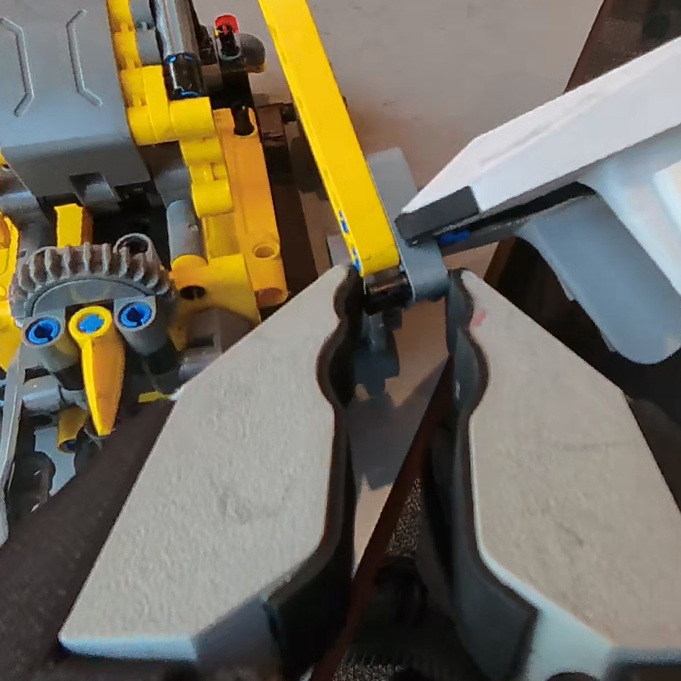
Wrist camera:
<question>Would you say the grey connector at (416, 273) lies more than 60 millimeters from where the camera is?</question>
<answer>Yep.</answer>
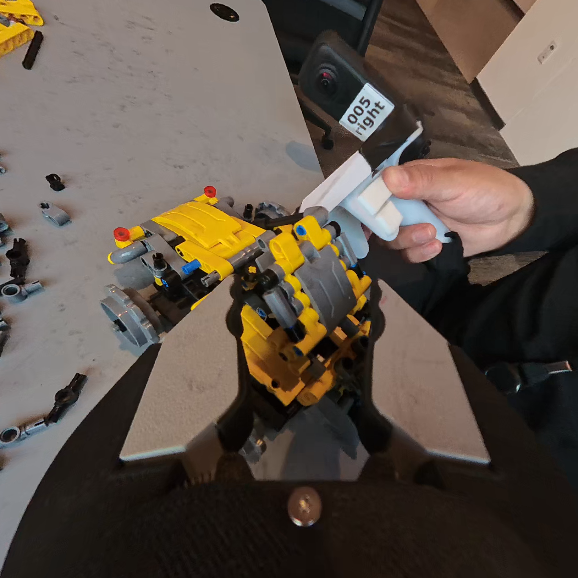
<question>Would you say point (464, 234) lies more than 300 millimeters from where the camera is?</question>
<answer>Nope.</answer>
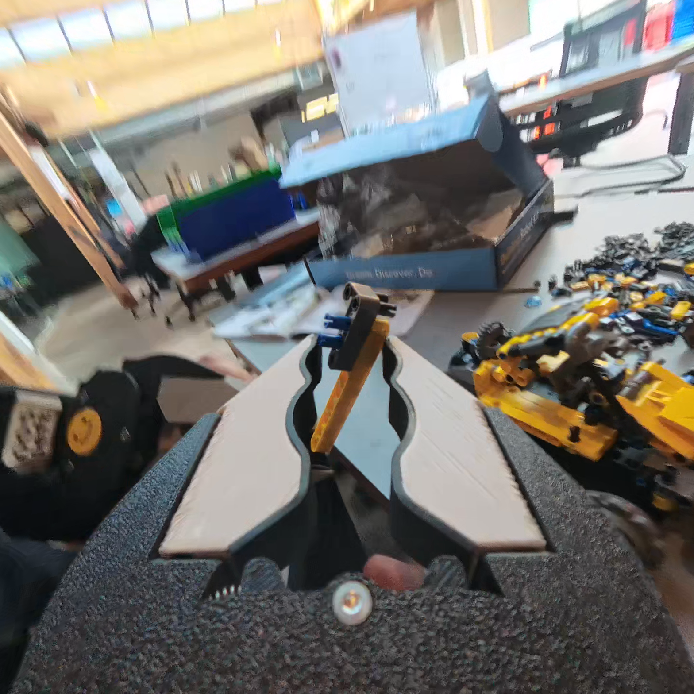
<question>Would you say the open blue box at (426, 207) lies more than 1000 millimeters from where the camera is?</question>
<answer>Nope.</answer>
